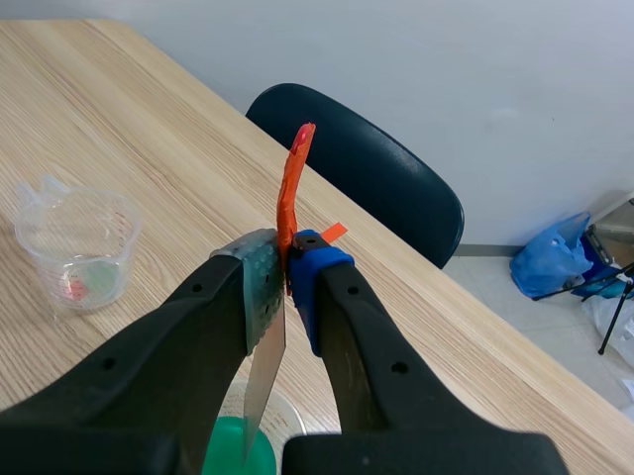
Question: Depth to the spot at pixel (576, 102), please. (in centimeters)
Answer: The spot at pixel (576, 102) sits about 123.2 centimeters away.

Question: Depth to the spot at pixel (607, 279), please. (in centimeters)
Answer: Estimated at 168.8 centimeters.

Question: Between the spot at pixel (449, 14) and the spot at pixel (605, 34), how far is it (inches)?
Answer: Roughly 19.7 inches in a straight line.

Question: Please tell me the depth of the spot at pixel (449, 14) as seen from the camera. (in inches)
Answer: It's about 36.4 inches away.

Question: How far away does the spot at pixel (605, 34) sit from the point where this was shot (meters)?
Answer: It's 1.062 meters away.

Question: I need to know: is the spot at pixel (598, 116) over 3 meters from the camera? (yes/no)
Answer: no

